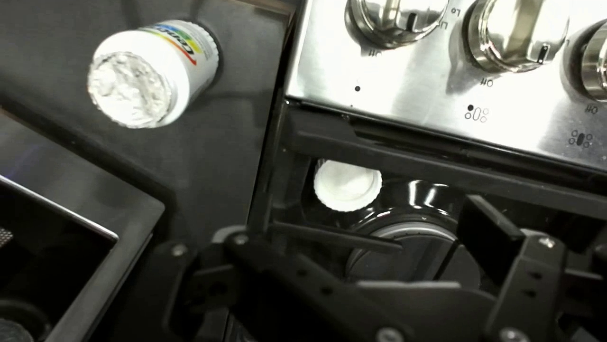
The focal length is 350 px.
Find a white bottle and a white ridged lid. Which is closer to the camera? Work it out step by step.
White bottle: at (192, 62), depth ≈ 20.5 cm
White ridged lid: at (347, 187), depth ≈ 25.9 cm
Comparison: 20.5 < 25.9
Closer: white bottle
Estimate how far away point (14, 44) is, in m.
0.272
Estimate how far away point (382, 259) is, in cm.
28.3
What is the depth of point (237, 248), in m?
0.110
